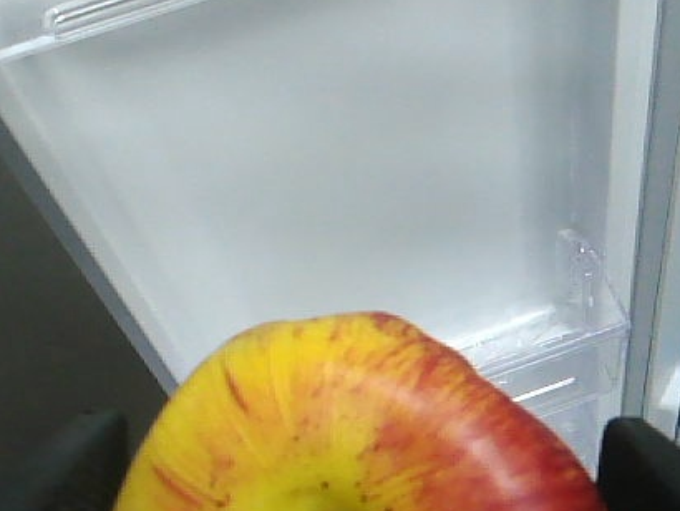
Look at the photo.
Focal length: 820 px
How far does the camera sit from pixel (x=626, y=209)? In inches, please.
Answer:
The camera is 21 inches from pixel (x=626, y=209).
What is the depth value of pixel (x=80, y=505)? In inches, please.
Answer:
Roughly 4 inches.
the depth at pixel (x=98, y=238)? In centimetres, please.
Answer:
Approximately 44 centimetres.
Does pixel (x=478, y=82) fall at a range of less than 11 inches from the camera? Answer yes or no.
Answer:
no
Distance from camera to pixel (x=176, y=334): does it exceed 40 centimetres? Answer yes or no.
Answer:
yes
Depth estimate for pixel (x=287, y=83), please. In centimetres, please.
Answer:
About 44 centimetres.
